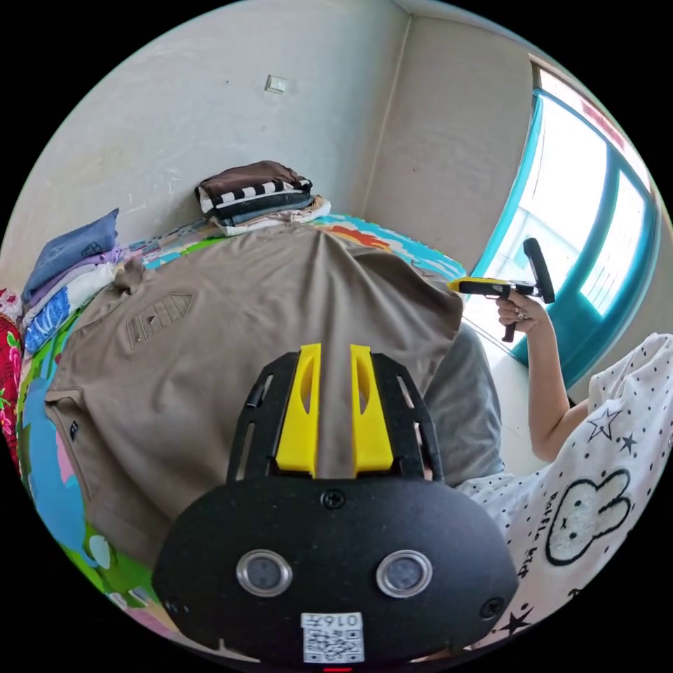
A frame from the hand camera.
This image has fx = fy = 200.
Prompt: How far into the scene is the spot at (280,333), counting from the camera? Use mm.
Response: The spot at (280,333) sits about 312 mm away.

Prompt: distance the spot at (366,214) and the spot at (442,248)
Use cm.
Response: The distance is about 80.6 cm.

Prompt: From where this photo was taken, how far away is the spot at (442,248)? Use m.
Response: I'd say 1.514 m.

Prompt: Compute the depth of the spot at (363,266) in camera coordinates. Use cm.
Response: 50.5 cm.

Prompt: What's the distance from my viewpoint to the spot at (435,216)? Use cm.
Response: I'd say 139.9 cm.

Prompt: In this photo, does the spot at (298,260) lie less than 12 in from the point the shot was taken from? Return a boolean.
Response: false

